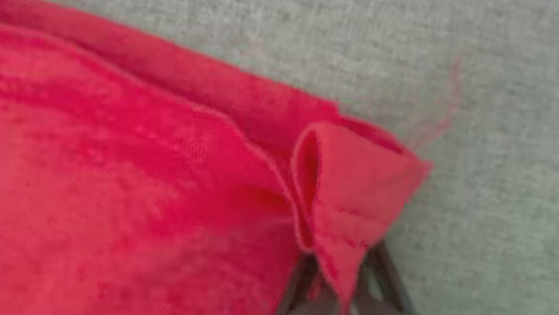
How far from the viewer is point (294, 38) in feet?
0.42

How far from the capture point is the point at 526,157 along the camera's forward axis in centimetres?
11.7

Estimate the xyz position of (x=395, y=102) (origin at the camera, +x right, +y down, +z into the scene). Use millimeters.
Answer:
(29, -14, 125)

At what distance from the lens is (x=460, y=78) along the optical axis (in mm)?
124

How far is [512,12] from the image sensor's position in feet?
0.40

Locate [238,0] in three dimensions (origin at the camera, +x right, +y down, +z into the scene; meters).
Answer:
(-0.010, -0.039, 0.130)

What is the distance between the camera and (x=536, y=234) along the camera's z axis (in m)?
0.11

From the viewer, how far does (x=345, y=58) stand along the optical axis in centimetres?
12.8

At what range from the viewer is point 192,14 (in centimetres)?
13.0

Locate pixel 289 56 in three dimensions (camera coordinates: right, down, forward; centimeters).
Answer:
(0.3, -2.5, 12.9)

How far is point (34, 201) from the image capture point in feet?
0.40

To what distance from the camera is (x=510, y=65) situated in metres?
0.12
